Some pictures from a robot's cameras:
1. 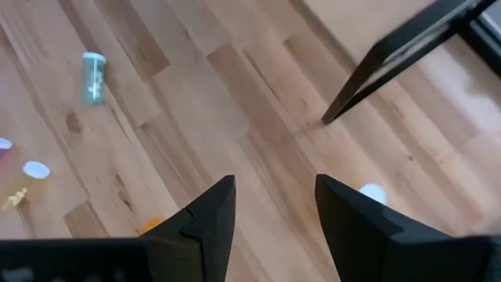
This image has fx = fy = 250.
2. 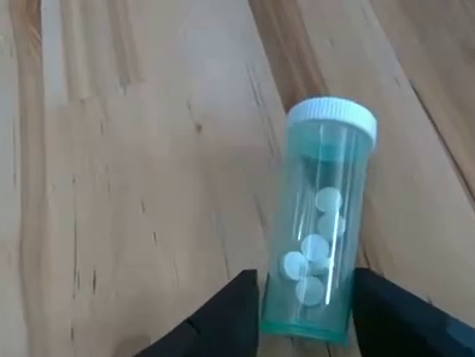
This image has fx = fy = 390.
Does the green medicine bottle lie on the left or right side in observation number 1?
left

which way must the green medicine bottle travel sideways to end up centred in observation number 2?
left

